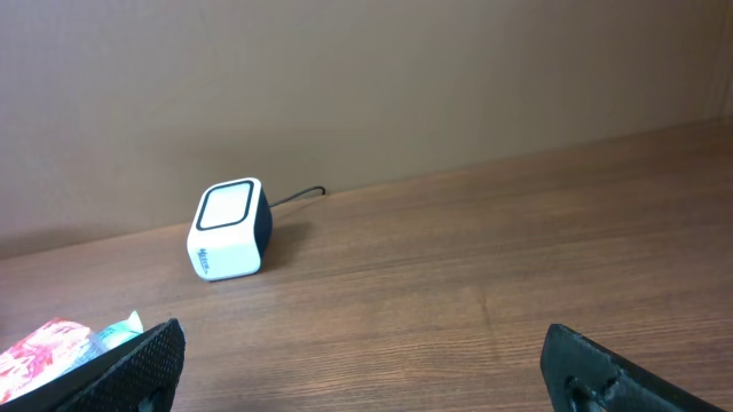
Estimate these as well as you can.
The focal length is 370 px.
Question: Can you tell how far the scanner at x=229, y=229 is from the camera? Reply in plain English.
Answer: Estimated at 455 millimetres.

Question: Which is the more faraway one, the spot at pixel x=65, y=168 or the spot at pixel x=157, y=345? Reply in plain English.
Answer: The spot at pixel x=65, y=168 is further.

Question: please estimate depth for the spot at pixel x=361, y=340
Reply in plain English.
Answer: I'd estimate 334 millimetres.

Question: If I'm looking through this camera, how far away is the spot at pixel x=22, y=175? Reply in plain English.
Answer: Around 638 millimetres.

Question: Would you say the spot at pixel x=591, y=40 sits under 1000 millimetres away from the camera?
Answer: yes

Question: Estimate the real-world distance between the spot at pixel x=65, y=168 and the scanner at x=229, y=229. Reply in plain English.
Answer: About 399 millimetres apart.

